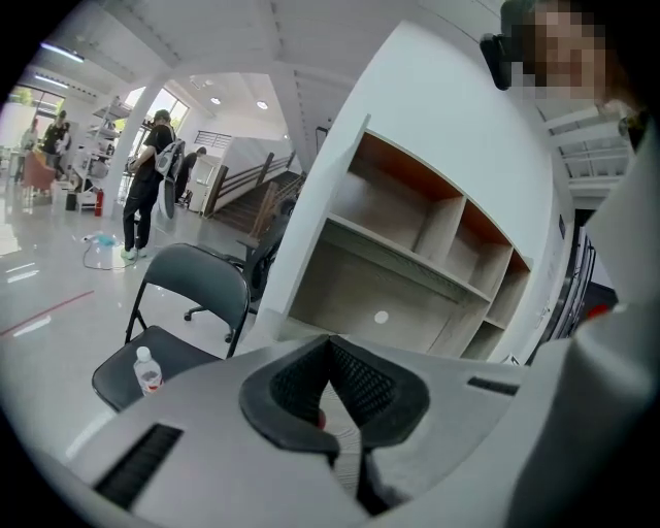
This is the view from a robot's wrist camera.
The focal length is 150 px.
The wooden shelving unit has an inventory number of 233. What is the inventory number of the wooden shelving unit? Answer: The wooden shelving unit's inventory number is 233.
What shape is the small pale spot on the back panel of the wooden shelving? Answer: Round
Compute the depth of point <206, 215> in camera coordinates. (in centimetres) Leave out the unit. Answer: 308.5
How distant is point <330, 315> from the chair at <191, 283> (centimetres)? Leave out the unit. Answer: 49.9
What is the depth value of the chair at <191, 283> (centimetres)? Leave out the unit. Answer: 43.5
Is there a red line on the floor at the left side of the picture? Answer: Yes, there is.
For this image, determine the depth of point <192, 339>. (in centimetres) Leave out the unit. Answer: 82.2
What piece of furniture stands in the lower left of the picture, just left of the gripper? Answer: A black folding chair
